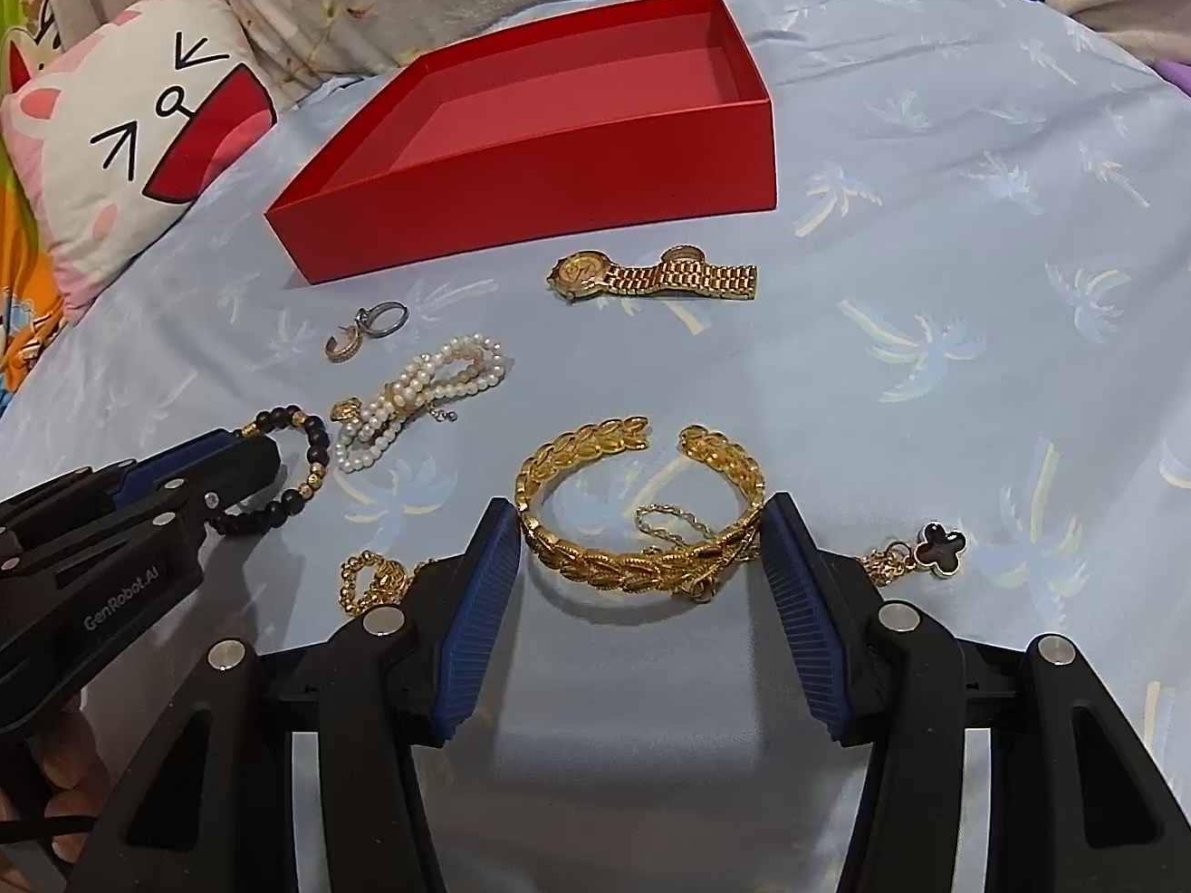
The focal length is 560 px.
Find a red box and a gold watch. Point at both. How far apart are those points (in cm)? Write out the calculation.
Red box: at (530, 138), depth ≈ 20.2 cm
Gold watch: at (581, 276), depth ≈ 20.7 cm
Offset in the image plane ≈ 5.9 cm
Depth offset = 20.7 − 20.2 = 0.5 cm
Distance = √(offset in the image plane² + depth offset²) = √(5.9² + 0.5²) = 5.9 cm
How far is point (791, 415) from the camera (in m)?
0.155
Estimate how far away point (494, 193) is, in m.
0.221
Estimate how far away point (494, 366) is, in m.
0.185
